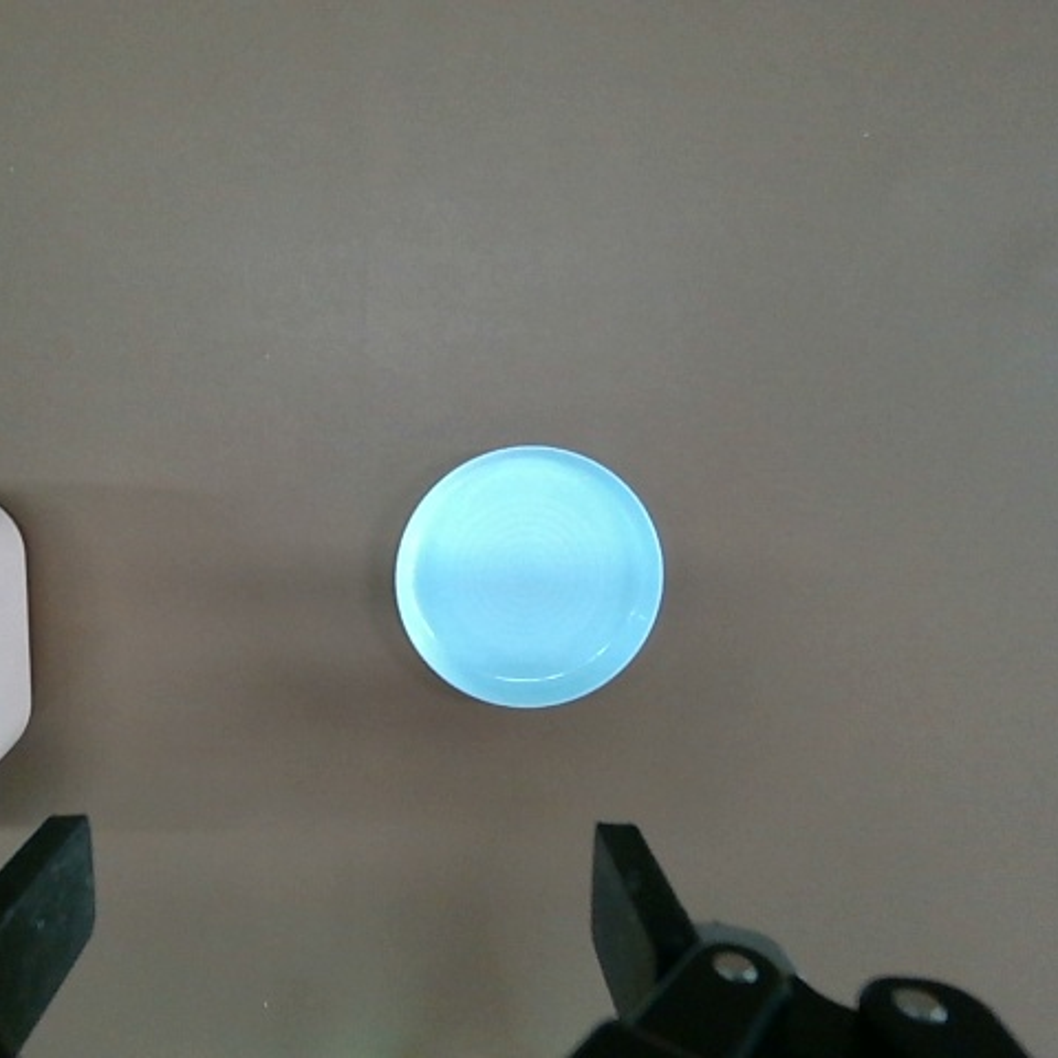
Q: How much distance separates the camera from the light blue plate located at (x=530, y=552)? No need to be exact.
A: 61 centimetres.
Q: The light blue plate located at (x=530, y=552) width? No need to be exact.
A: 19 centimetres.
